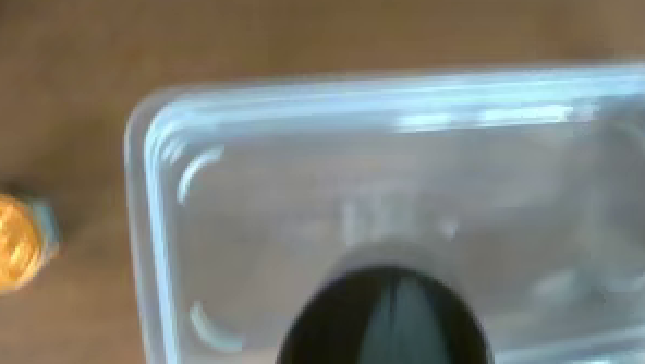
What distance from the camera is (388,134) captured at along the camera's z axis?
0.388 m

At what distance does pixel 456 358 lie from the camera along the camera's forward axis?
0.318ft

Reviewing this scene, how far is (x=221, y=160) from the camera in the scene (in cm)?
36.9

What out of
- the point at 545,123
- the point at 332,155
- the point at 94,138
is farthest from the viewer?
the point at 545,123

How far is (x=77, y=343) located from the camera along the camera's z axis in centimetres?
35.0

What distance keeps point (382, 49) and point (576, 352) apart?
18.8 cm

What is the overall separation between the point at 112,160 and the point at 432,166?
6.59 inches

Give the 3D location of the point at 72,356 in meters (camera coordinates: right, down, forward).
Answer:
(-0.120, 0.085, 0.349)

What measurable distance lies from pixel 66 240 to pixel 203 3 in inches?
5.37

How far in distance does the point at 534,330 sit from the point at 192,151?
21.6 cm

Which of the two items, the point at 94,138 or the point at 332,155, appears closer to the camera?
the point at 94,138

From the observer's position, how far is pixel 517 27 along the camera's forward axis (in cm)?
40.6

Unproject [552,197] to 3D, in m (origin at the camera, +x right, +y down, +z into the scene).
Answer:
(0.135, 0.009, 0.405)

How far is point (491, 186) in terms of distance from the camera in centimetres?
39.8

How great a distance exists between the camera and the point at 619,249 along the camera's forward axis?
0.412 meters

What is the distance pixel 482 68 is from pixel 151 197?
0.708 feet

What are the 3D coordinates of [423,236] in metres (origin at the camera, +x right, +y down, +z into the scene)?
(0.057, 0.030, 0.388)

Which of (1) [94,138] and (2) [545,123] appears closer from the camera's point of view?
(1) [94,138]

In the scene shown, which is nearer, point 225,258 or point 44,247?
point 44,247

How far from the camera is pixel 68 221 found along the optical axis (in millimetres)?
353

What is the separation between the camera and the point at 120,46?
0.362 metres

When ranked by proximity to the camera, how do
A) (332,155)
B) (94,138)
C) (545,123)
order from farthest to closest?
1. (545,123)
2. (332,155)
3. (94,138)

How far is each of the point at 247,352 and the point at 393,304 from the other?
28.0 cm
